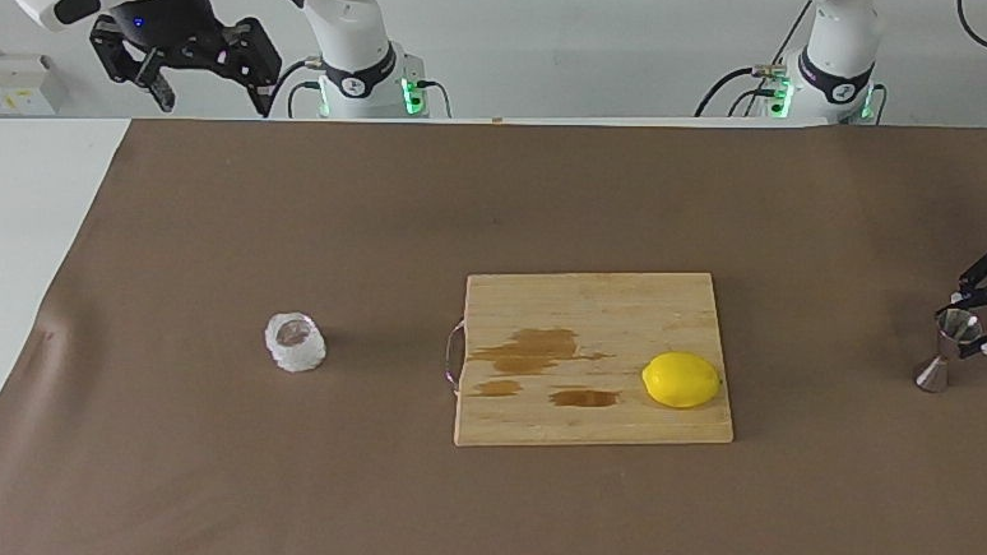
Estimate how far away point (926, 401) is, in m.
0.967
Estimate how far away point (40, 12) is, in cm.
55.5
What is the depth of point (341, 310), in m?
1.039
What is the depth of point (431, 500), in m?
0.891
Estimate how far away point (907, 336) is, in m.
1.020
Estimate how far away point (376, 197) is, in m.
1.161
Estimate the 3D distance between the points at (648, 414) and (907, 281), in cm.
42.2
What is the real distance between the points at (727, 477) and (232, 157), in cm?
86.9
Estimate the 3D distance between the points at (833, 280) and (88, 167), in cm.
110.8
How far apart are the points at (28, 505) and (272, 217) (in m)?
0.459
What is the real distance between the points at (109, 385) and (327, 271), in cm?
29.5
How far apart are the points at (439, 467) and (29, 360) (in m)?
0.547
